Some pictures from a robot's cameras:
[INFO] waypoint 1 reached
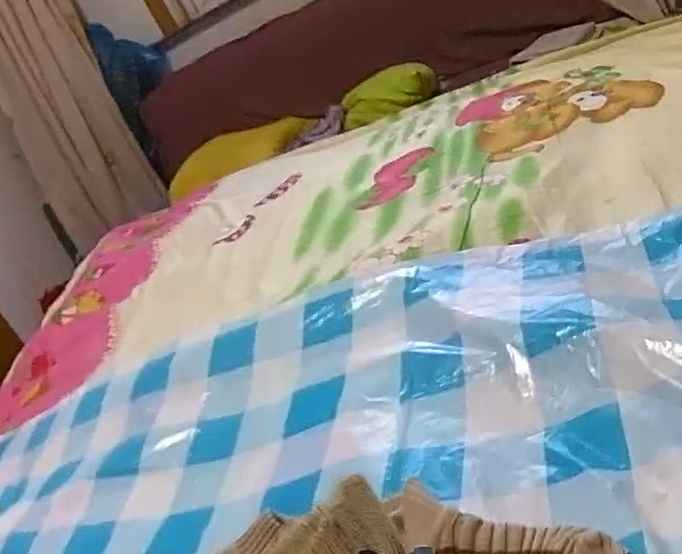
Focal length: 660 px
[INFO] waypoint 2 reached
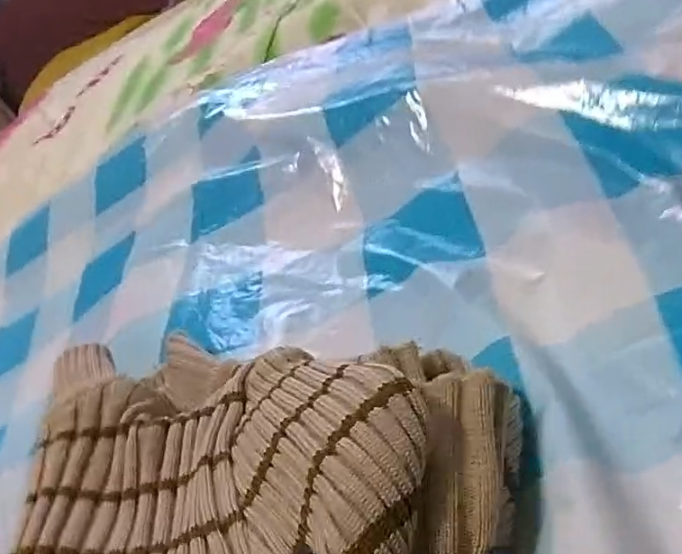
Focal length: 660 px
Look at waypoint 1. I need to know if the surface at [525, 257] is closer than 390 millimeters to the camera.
No.

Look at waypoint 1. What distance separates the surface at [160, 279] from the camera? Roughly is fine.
Around 1056 millimeters.

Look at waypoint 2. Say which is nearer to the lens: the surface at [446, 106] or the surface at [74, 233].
That's the surface at [446, 106].

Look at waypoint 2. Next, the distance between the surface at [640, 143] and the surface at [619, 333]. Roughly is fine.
Roughly 90 millimeters in a straight line.

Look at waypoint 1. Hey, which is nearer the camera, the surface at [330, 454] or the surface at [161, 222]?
The surface at [330, 454] sits closer.

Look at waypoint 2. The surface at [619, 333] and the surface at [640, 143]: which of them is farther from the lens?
I think the surface at [640, 143].

